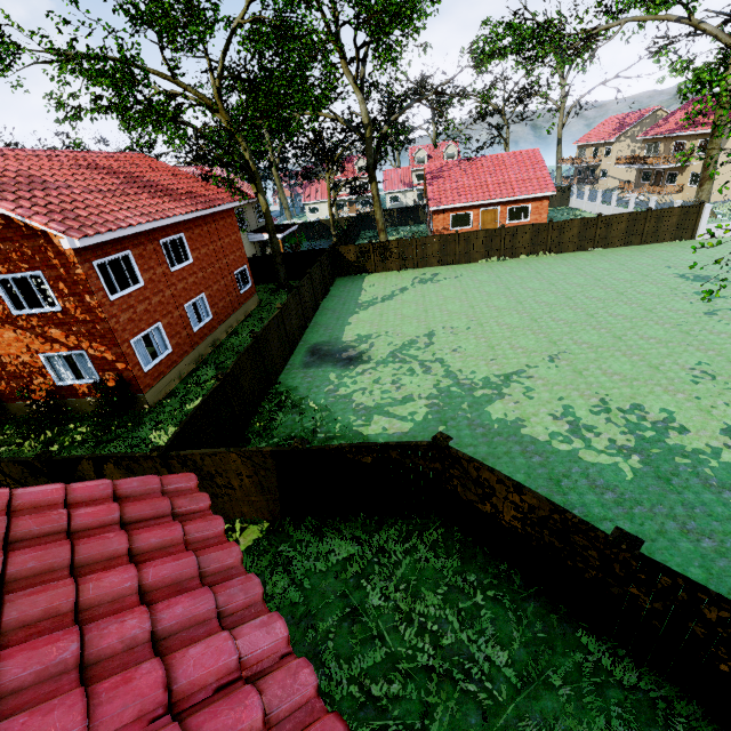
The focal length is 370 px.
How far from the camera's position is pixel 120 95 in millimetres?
15883

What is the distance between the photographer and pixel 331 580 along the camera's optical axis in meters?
7.70

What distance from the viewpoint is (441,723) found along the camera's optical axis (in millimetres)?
5547

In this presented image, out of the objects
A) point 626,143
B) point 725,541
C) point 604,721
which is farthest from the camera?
point 626,143

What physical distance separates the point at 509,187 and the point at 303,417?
96.7 feet

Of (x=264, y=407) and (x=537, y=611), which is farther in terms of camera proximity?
(x=264, y=407)

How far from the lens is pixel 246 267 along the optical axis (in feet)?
80.2

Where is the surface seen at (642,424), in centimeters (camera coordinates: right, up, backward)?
(812, -172, -1071)

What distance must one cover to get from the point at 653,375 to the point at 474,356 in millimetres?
6077

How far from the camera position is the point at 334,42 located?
28.9 m

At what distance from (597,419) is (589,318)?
26.5 ft

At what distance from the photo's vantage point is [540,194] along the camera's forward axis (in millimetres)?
31125

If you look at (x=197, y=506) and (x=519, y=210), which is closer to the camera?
(x=197, y=506)

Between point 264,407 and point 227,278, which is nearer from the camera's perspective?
point 264,407

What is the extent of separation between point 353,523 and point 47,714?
22.0 feet

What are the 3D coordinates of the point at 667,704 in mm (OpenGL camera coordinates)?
(4485, -5027, -5426)

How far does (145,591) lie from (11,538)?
58.5 inches

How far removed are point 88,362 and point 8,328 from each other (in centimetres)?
288

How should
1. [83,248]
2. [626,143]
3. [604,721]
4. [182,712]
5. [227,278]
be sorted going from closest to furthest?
1. [182,712]
2. [604,721]
3. [83,248]
4. [227,278]
5. [626,143]

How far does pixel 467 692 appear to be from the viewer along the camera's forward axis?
5824 millimetres

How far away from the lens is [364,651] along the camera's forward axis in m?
6.50

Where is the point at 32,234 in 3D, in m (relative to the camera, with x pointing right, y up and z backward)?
(-10.70, 4.20, -11.75)

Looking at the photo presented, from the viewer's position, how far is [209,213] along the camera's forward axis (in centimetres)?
2036
